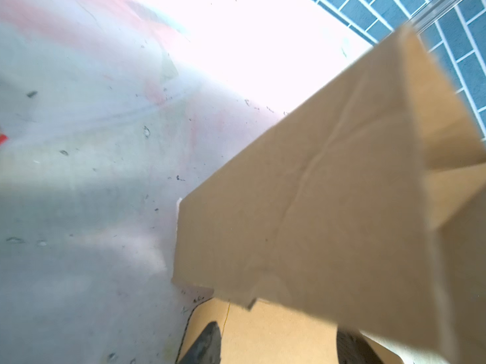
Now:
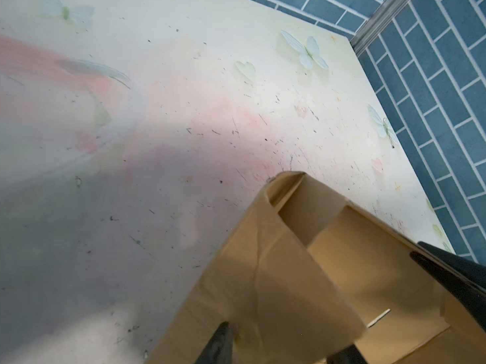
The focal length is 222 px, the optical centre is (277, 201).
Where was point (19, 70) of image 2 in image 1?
[89, 0]
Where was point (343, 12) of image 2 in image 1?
[375, 20]
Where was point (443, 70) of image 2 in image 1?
[463, 90]
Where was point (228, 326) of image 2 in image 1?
moved
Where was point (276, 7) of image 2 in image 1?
[317, 1]
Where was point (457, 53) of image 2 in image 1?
[478, 75]
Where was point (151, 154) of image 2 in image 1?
[214, 119]
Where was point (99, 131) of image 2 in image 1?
[167, 84]
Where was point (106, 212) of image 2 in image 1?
[173, 170]
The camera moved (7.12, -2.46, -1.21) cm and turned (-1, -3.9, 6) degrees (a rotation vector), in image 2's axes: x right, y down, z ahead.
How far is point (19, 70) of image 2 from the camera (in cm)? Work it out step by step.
In image 1: (89, 0)
Lens distortion: small, but non-square pixels can throw off triangulation
Estimated depth ≈ 18.2 cm
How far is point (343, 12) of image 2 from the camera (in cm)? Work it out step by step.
In image 1: (375, 20)
Lens distortion: small, but non-square pixels can throw off triangulation
Estimated depth ≈ 53.2 cm
